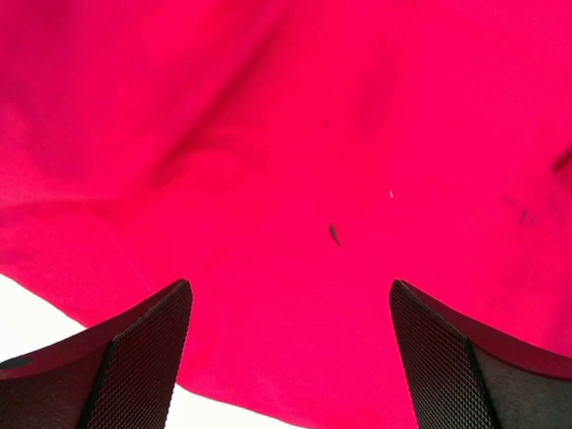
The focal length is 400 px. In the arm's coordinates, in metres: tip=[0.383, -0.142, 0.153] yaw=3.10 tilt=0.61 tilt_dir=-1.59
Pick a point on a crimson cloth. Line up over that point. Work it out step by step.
Crimson cloth: pixel (284, 155)
Where the gripper would land: (293, 216)
Gap right in the image ≈ -0.007 m
Gap up in the image ≈ 0.043 m
Image right, in the arm's axes = (cos(yaw), sin(yaw)) = (cos(3.10), sin(3.10)) = (-0.999, 0.042)
Image up, in the arm's axes = (-sin(yaw), cos(yaw)) = (-0.042, -0.999)
Move = gap right × image right + gap up × image up = -0.007 × (-0.999, 0.042) + 0.043 × (-0.042, -0.999) = (0.005, -0.043) m
Goal = tip + move = (0.383, -0.142) + (0.005, -0.043) = (0.388, -0.185) m
Distance to move = √(0.005² + (-0.043)²) = 0.043 m
Lined up already (within 0.02 m)? 0.043 ≥ 0.02, so no
